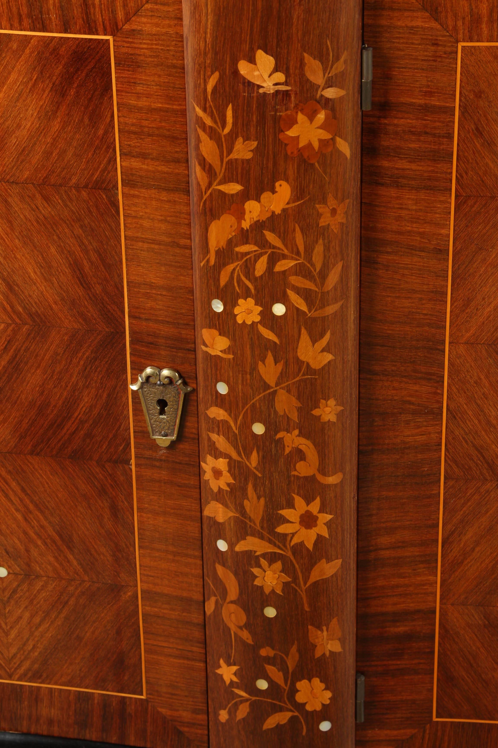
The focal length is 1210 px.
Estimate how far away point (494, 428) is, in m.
0.998
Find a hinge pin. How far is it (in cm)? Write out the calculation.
Position in the image: (366, 78)
Opposite edges: (366, 46), (366, 111)
Size in pixels = 111 − 46 = 65 px
True size ≈ 4.8 cm
Depth = focal length × true size ÷ size in pixels = 1210 × 4.8 ÷ 65 = 89.4 cm
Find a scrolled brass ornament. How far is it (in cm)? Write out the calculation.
Position in the image: (161, 402)
Opposite edges: (157, 366), (166, 446)
Size in pixels = √((166 − 157)² + (446 − 366)²) = 81 px
True size ≈ 6.8 cm
Depth = focal length × true size ÷ size in pixels = 1210 × 6.8 ÷ 81 = 101.6 cm
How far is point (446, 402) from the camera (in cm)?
99.6
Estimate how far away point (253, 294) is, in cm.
94.5
